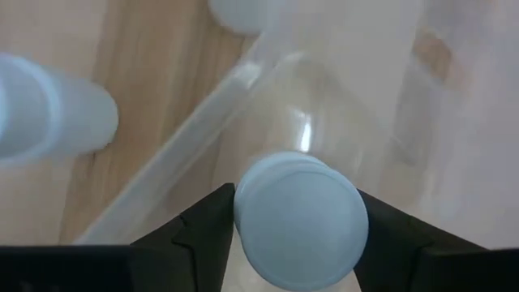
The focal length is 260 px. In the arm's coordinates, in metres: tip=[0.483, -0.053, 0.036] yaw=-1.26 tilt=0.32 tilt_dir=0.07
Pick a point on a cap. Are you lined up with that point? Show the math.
Cap: pixel (302, 212)
Going straight down, the gripper lands at: (286, 192)
Error right in the picture ≈ -0.002 m
Error up in the picture ≈ 0.003 m
Picture right, in the arm's axes = (cos(yaw), sin(yaw)) = (cos(-1.26), sin(-1.26)) = (0.306, -0.952)
Picture up, in the arm's axes = (-sin(yaw), cos(yaw)) = (0.952, 0.306)
Move = error right × picture right + error up × picture up = -0.002 × (0.306, -0.952) + 0.003 × (0.952, 0.306) = (0.002, 0.003) m
New position = tip + move = (0.483, -0.053) + (0.002, 0.003) = (0.485, -0.050) m
Distance to move = √(0.002² + 0.003²) = 0.004 m
Lined up (within 0.02 m)? 0.004 < 0.02, so yes
